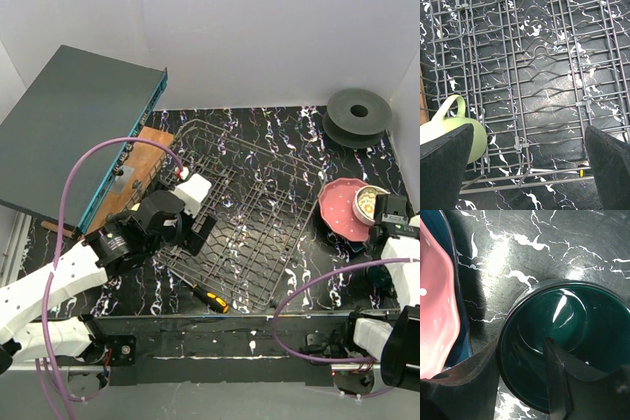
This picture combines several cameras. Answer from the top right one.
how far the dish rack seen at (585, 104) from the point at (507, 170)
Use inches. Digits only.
7.1

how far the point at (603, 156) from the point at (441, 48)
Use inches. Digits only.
14.6

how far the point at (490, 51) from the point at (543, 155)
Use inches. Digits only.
8.7

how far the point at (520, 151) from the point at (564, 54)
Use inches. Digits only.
7.5

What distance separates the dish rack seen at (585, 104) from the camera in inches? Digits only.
12.7

